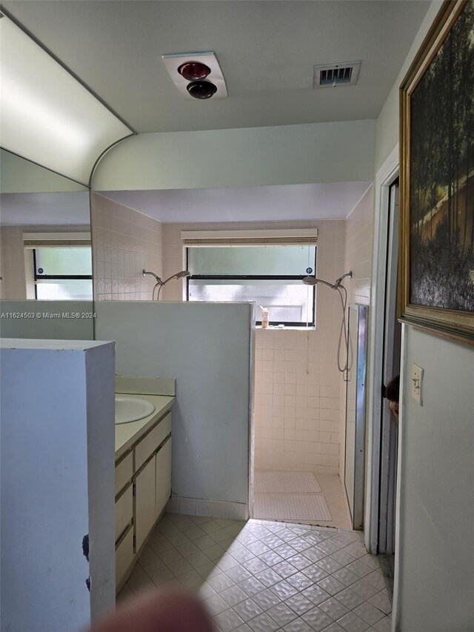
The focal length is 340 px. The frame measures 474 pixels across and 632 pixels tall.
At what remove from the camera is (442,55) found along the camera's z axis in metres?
0.89

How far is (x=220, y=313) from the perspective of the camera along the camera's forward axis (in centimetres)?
215

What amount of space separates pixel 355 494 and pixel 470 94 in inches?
85.7

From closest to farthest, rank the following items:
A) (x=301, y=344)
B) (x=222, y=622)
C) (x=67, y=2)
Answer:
(x=67, y=2), (x=222, y=622), (x=301, y=344)

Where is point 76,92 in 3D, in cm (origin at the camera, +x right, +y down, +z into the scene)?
(-80, -111, 169)

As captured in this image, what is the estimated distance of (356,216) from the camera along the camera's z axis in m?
2.56

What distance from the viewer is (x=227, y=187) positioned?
6.93ft

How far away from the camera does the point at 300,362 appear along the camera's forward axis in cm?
330

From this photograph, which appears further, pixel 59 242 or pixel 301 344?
pixel 301 344

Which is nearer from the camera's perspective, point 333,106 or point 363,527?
point 333,106

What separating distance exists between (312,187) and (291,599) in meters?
2.22

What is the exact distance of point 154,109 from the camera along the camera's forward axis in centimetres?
183

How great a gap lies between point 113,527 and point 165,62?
1761mm

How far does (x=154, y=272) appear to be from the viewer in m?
3.31

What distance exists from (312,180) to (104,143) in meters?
1.31

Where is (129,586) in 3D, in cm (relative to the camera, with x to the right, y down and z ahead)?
(-54, 135, 169)

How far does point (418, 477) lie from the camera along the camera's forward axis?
45.4 inches

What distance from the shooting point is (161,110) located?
1.84m

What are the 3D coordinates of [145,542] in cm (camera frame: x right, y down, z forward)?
(-53, 131, 197)

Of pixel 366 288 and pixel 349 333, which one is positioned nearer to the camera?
pixel 366 288

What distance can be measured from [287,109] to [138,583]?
8.43 ft

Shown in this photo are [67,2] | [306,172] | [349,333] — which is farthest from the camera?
[349,333]

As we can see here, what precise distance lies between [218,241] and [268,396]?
1.62 metres
